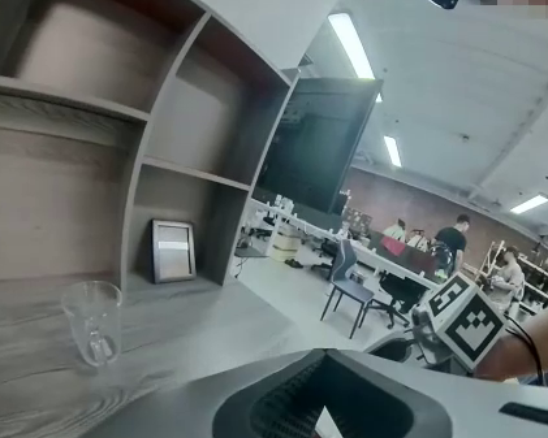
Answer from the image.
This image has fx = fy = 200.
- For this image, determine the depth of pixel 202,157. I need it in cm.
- ~51.4 centimeters
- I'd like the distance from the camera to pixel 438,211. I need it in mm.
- ~3394 millimeters
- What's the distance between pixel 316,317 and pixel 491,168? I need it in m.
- ~3.742 meters
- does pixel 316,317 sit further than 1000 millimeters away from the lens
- Yes
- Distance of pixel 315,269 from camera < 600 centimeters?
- Yes
